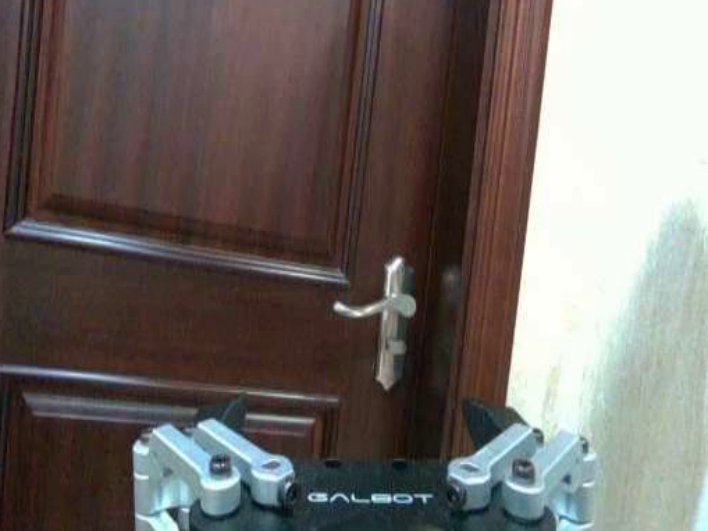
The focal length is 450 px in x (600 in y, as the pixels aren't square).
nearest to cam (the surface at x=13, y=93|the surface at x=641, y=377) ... The surface at x=13, y=93
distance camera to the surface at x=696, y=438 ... 0.71 metres
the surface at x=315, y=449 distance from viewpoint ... 0.65 metres
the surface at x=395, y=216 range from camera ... 0.66 metres
